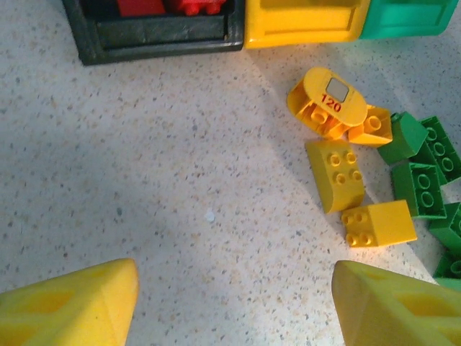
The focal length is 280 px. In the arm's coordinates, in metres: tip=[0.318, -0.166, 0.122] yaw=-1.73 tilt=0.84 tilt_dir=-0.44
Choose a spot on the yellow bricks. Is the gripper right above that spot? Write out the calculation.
Yellow bricks: pixel (335, 173)
Spot straight below the gripper: (187, 270)
Error right in the picture ≈ 0.111 m
Error up in the picture ≈ 0.074 m
Picture right, in the arm's axes = (cos(yaw), sin(yaw)) = (cos(-1.73), sin(-1.73)) = (-0.159, -0.987)
Picture up, in the arm's axes = (-sin(yaw), cos(yaw)) = (0.987, -0.159)
Move = error right × picture right + error up × picture up = 0.111 × (-0.159, -0.987) + 0.074 × (0.987, -0.159) = (0.055, -0.121) m
Target = tip + move = (0.318, -0.166) + (0.055, -0.121) = (0.373, -0.287) m
Length of the move = √(0.055² + (-0.121)²) = 0.133 m
Lined up (within 0.02 m)? 0.133 ≥ 0.02, so no
